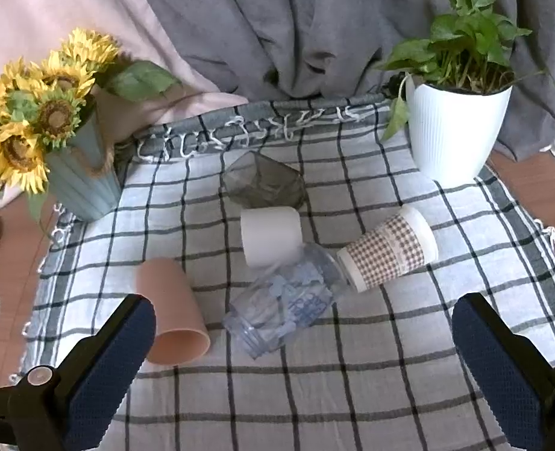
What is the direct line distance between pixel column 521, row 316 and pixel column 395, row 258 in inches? 7 inches
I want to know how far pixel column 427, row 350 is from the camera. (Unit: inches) 14 inches
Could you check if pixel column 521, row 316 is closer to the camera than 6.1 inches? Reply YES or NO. NO
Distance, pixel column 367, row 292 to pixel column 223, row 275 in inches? 7 inches
